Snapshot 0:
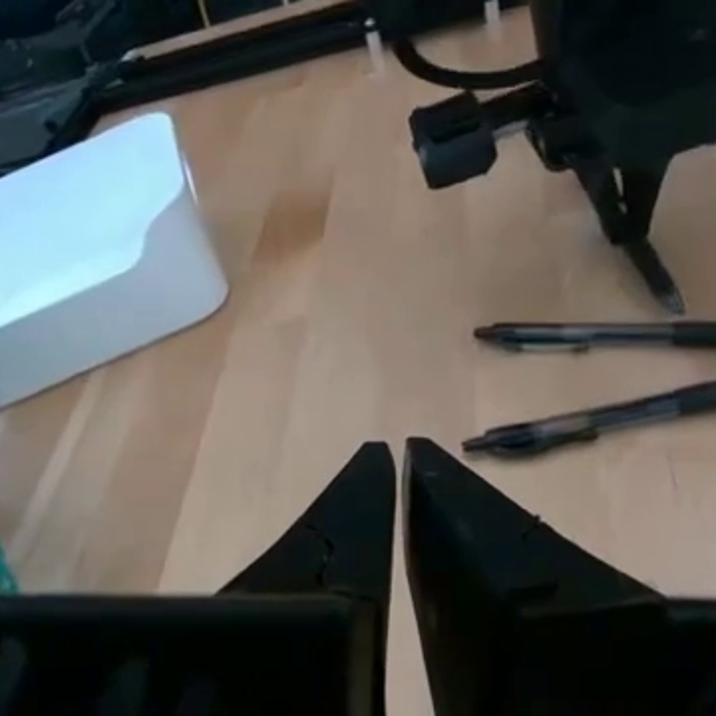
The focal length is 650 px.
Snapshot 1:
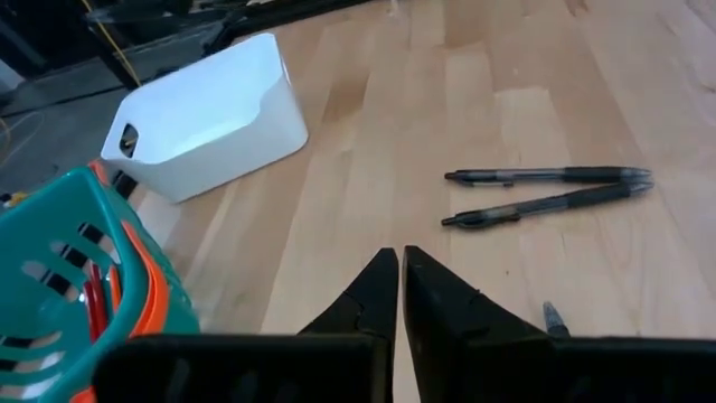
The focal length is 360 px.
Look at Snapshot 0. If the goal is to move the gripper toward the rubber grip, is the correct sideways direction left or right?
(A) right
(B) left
(A)
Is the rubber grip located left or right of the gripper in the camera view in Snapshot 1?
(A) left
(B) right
(B)
